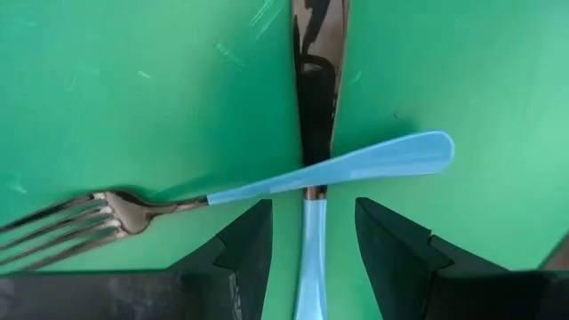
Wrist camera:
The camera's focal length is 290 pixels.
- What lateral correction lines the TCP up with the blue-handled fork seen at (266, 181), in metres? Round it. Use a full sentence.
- Taken left-right from the claw, the blue-handled fork seen at (266, 181) is located 0.02 m left.
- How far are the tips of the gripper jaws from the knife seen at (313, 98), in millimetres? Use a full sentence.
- Measured from the fingertips, the knife seen at (313, 98) is 44 mm away.
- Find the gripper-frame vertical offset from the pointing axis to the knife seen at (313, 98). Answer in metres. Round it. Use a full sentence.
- In the gripper's own frame, the vertical correction needed to align with the knife seen at (313, 98) is 0.04 m up.
